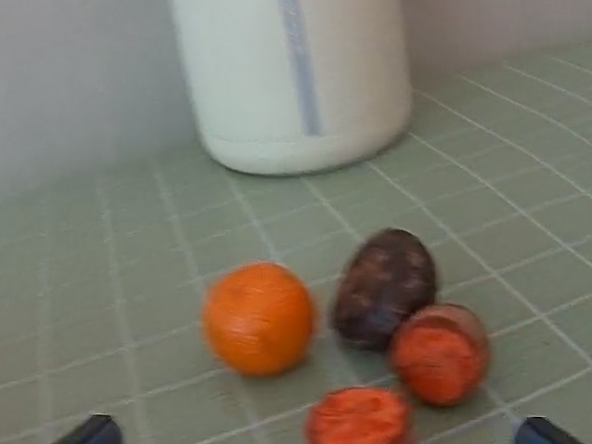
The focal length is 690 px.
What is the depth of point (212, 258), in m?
0.325
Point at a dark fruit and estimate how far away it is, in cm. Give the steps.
Pixel: (389, 281)
Opposite edges: (337, 333), (424, 246)
Size in the image = sqrt((424 - 337)^2 + (333 - 246)^2) = 123 px
Real size ≈ 4.3 cm
Distance from the camera = focal length * real size / size in the image = 690 * 4.3 / 123 = 24.1 cm
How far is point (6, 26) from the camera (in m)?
0.410
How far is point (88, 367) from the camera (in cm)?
26.6
